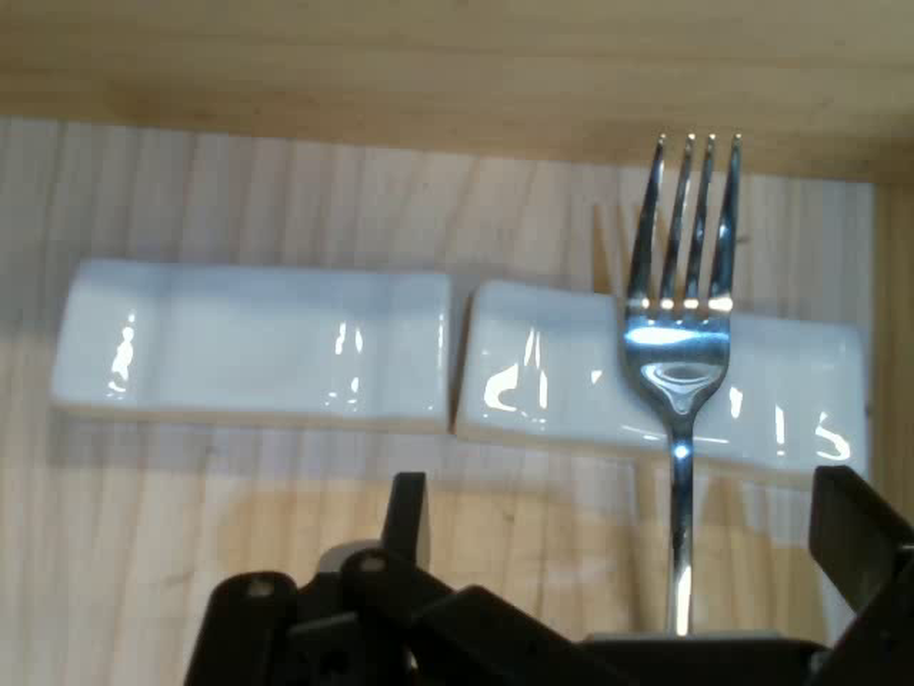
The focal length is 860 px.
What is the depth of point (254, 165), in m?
0.260
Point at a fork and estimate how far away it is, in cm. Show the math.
Position in the image: (674, 342)
Edges: (628, 380), (718, 385)
Apparent size = √((718 - 628)² + (385 - 380)²) = 90 px
Physical size ≈ 2.2 cm
Depth = focal length × physical size / apparent size = 860 × 2.2 / 90 = 21.0 cm
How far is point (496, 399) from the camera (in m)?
0.227
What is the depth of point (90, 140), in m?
0.262
